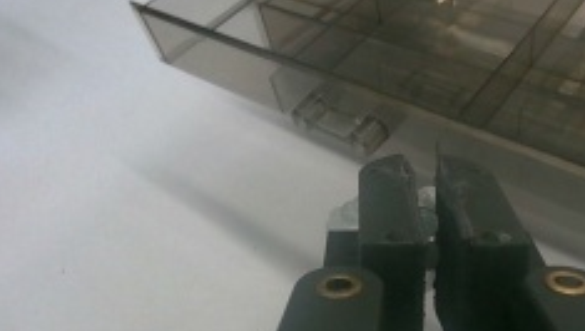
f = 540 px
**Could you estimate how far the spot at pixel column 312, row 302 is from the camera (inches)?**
2.8 inches

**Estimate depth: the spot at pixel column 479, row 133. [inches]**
5.8 inches

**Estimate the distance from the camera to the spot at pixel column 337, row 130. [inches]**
7.0 inches

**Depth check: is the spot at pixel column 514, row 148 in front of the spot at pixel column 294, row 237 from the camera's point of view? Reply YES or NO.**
YES

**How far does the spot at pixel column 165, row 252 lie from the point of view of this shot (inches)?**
10.6 inches

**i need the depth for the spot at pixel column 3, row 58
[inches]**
17.6 inches

